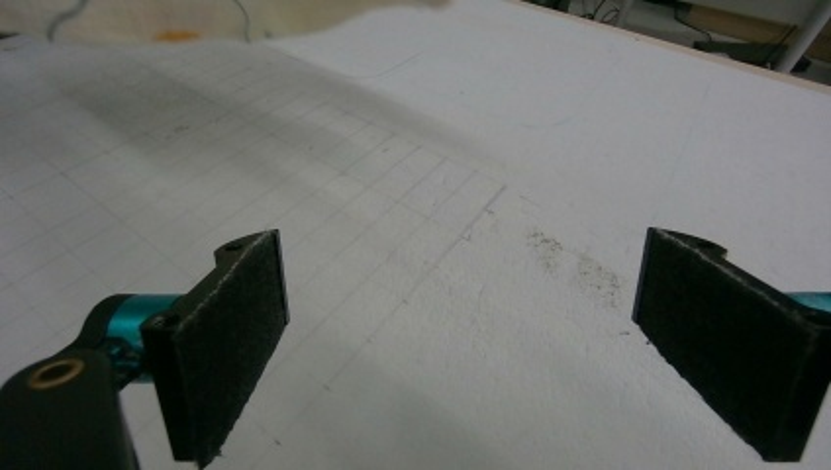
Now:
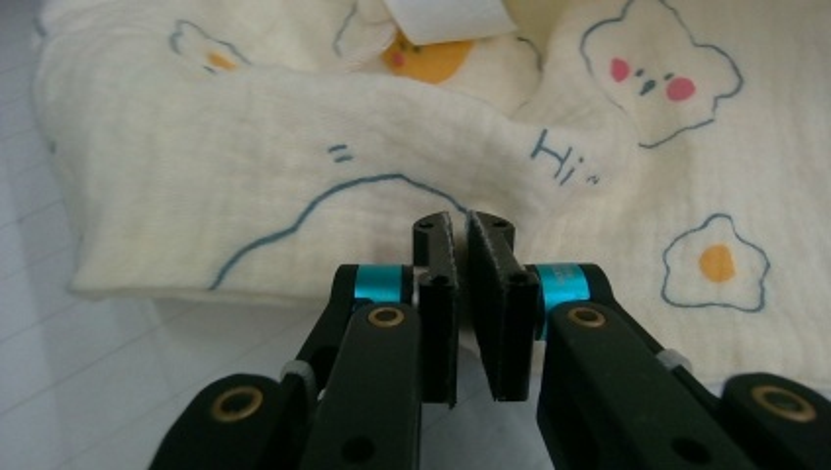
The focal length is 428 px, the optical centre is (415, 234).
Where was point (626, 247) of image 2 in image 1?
[355, 146]
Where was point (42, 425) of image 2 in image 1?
[69, 264]
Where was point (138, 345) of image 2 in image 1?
[114, 227]
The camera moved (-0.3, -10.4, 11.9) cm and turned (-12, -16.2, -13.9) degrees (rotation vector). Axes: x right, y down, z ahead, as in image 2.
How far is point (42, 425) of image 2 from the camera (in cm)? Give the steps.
Match in image 1: (69, 264)
Lens distortion: small
Without the rotation = (69, 264) rotated by (12, 16.2, 13.9) degrees = (242, 117)
Parallax in y = 117 - 425 = -308 px
Pixels from centre = 117 - 234 = -117 px
Depth = (focal length * move down - pixels from centre * move ahead) / parallax = (428 * (-10.4) - (-117) * 11.9) / (-308) = (-4451.2 - (-1392.3)) / (-308) = -3058.9 / (-308) = 9.9 cm
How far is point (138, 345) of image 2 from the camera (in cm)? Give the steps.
Match in image 1: (114, 227)
Lens distortion: small
Without the rotation = (114, 227) rotated by (12, 16.2, 13.9) degrees = (279, 91)
Parallax in y = 91 - 345 = -254 px
Pixels from centre = 91 - 234 = -143 px
Depth = (focal length * move down - pixels from centre * move ahead) / parallax = (428 * (-10.4) - (-143) * 11.9) / (-254) = (-4451.2 - (-1701.7)) / (-254) = -2749.5 / (-254) = 10.8 cm
